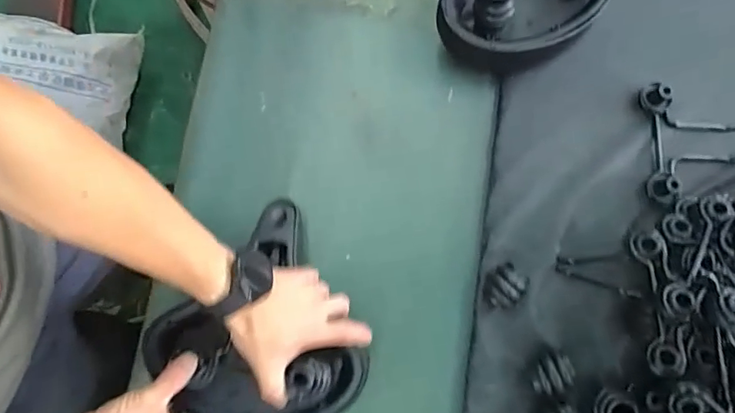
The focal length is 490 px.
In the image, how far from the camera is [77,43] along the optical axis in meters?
1.256

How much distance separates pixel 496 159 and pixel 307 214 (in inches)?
10.12

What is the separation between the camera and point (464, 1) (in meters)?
0.615

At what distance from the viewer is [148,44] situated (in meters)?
1.427

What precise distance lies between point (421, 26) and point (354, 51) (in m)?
0.101

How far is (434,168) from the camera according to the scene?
25.09 inches

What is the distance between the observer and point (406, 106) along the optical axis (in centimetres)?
65.7

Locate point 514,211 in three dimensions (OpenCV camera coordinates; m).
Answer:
(0.188, 0.006, 0.625)

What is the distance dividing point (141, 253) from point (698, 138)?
26.67 inches

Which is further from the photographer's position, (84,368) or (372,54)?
(372,54)

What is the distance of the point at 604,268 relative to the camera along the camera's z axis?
0.588 meters

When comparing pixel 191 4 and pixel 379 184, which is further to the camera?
pixel 191 4

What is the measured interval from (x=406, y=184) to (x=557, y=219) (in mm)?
198

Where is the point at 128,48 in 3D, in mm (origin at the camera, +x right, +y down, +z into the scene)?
(-667, -442, 1351)

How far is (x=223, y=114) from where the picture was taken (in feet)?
2.136

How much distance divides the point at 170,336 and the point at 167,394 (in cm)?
9.7

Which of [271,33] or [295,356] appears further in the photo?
[271,33]

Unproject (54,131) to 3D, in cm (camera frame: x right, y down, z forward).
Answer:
(-20.4, -4.9, 31.8)

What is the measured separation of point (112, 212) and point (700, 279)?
0.573m

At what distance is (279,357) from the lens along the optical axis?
18.58 inches

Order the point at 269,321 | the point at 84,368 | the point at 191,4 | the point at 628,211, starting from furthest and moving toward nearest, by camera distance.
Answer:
the point at 191,4, the point at 628,211, the point at 84,368, the point at 269,321

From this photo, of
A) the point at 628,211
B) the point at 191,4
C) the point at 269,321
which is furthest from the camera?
the point at 191,4

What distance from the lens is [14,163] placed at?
0.315 m
